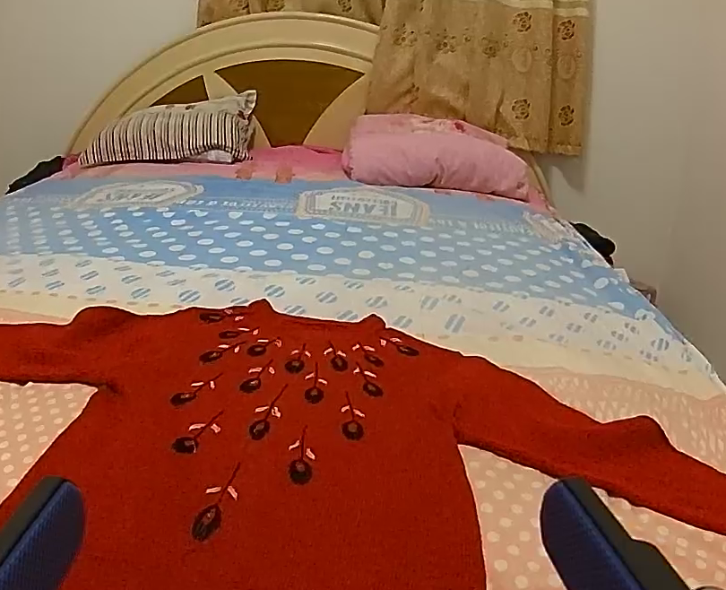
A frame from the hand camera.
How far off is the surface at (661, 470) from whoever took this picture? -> 440 mm
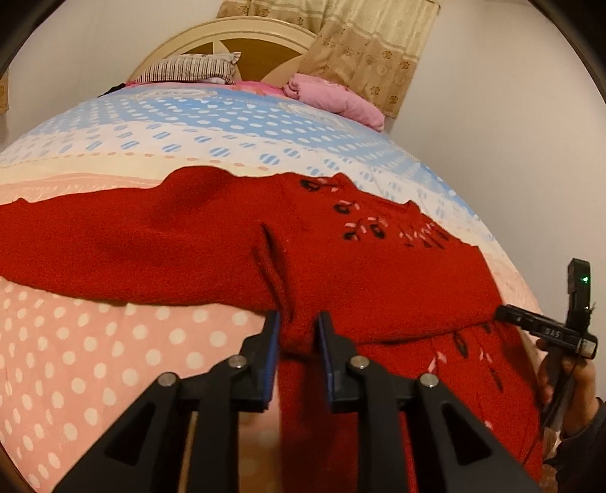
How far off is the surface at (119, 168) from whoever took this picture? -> 209 mm
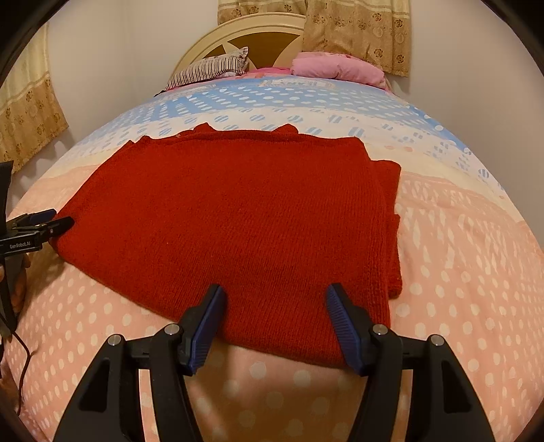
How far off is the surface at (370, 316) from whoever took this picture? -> 97 mm
